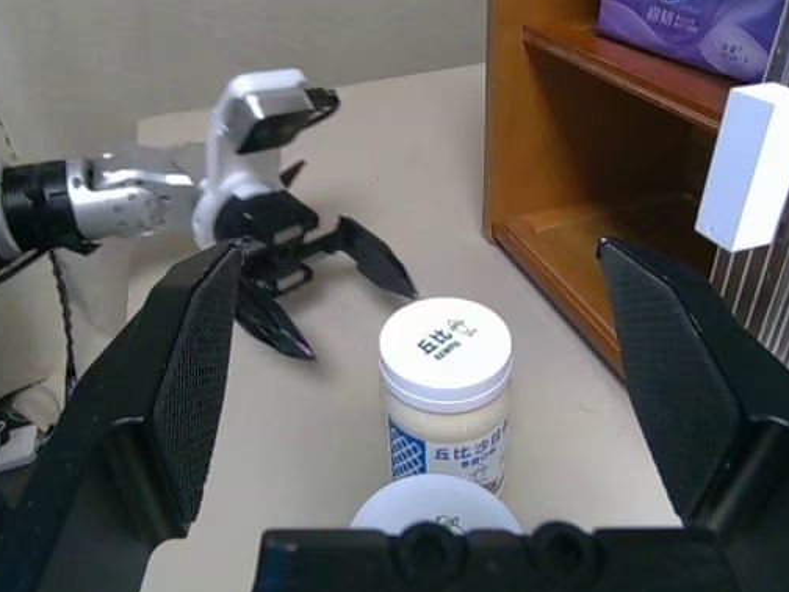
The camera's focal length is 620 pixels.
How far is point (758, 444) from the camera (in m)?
0.067
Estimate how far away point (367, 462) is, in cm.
30.2
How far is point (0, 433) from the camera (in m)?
1.045
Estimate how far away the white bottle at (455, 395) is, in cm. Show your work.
Real size ≈ 4.7 cm
Endpoints: (384, 395), (507, 395)
Size in the image = 507 − 384 = 123 px
Distance from the camera = focal length × real size ÷ size in the image = 620 × 4.7 ÷ 123 = 23.7 cm
